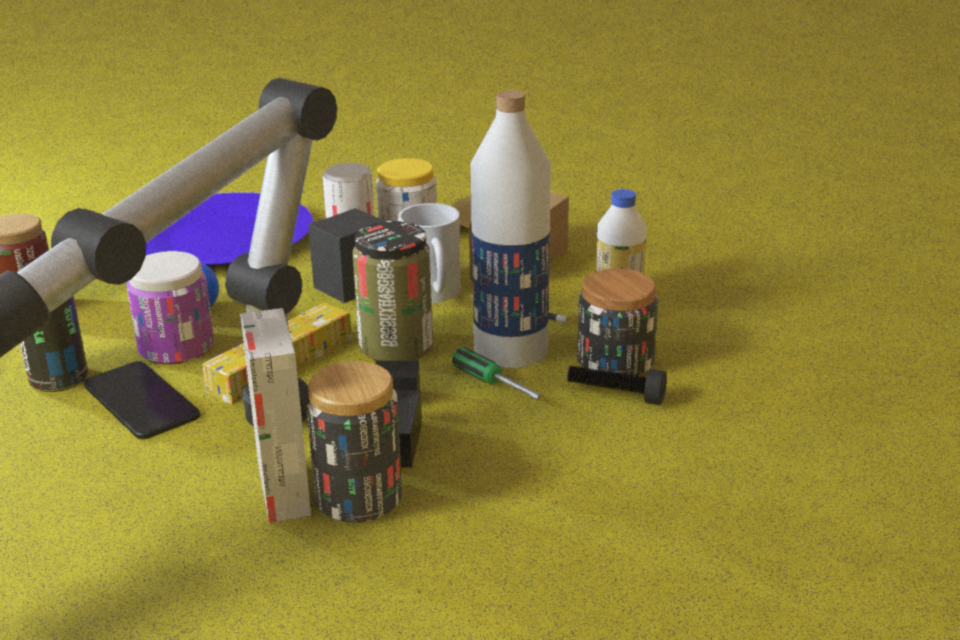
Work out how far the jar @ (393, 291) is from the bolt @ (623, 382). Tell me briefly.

Close to 0.28 metres.

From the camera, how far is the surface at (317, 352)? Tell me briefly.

Around 1.39 metres.

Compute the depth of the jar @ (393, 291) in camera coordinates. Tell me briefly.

1.33 metres.

